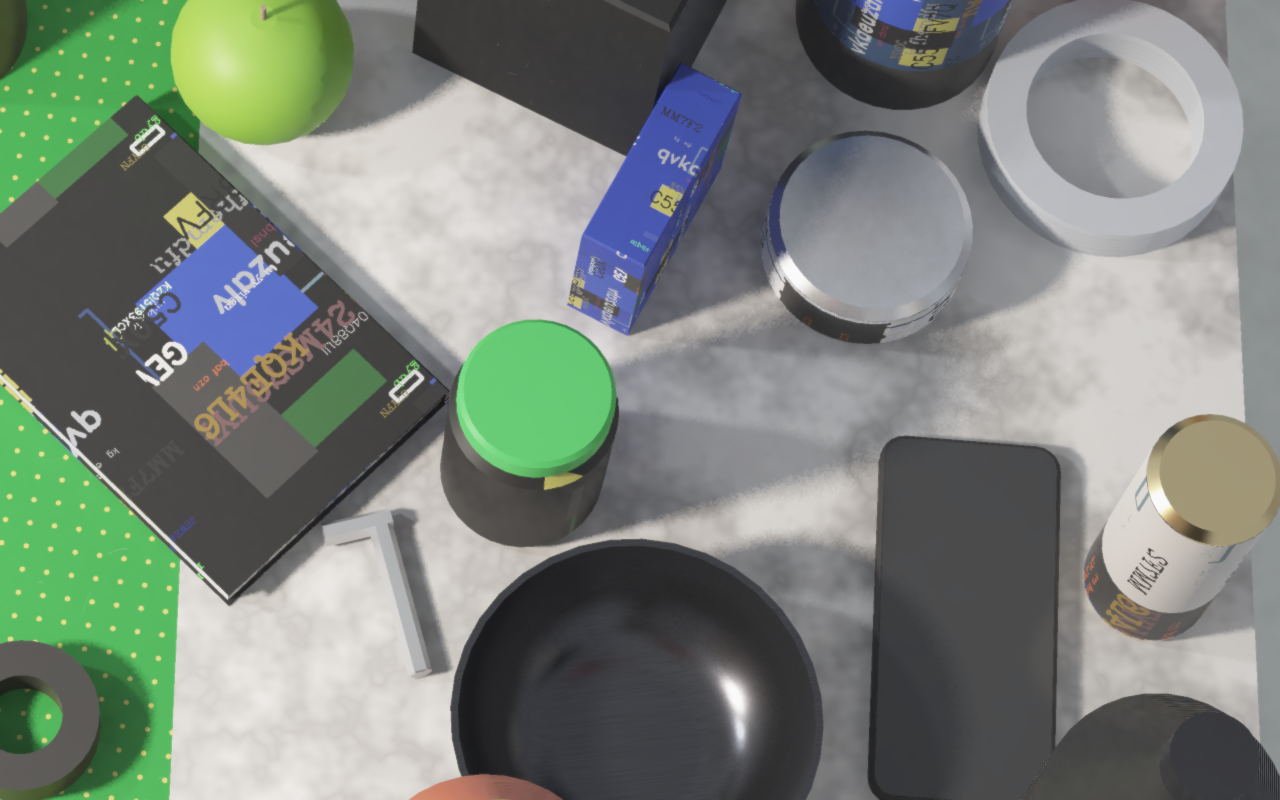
Prompt: How wide does the jar seen at x=529, y=433 measure? Reply in plain English.
Response: My estimate is 0.2ft.

Prompt: How far does the book seen at x=195, y=351 lie from the point of view of this shot? Reply in plain English.
Response: Somewhere near 5.6ft.

Prompt: Estimate how far the book seen at x=195, y=351 lies from the jar seen at x=529, y=433 in the physical scene. Reply in plain English.
Response: That's roughly 0.5ft.

Prompt: Camera-to-jar seen at x=529, y=433 range? Reply in plain English.
Response: It's roughly 5.3ft from the lens.

Prompt: How far does the camera sit from the roll of tape seen at x=1145, y=49? Reply in plain English.
Response: Maybe 5.9ft.

